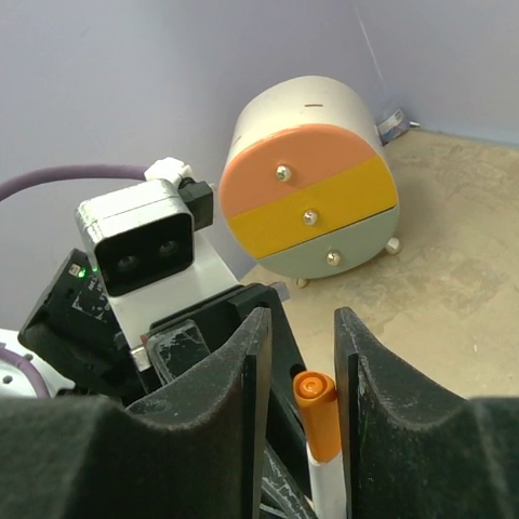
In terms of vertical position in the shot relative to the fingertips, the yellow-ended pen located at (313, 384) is further down.
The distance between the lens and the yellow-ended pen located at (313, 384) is 13.4 cm.
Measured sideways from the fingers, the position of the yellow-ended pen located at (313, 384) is 0.3 cm to the right.
